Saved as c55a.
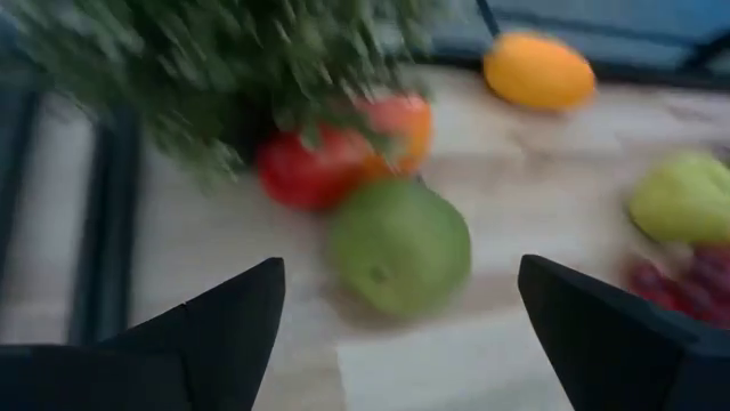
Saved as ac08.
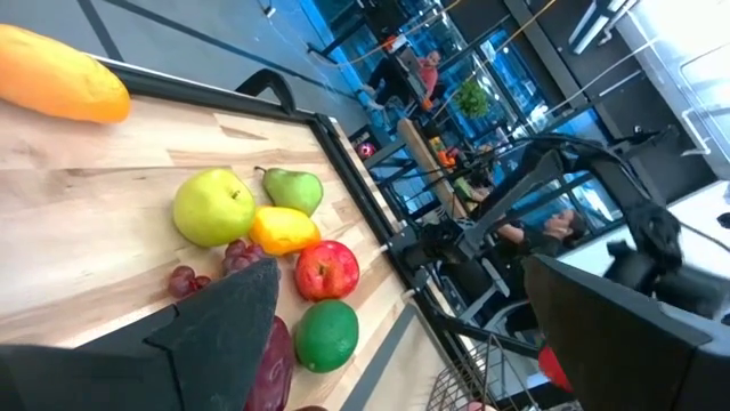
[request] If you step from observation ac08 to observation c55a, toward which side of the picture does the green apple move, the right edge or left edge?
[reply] right edge
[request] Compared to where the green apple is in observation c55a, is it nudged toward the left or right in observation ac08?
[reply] left
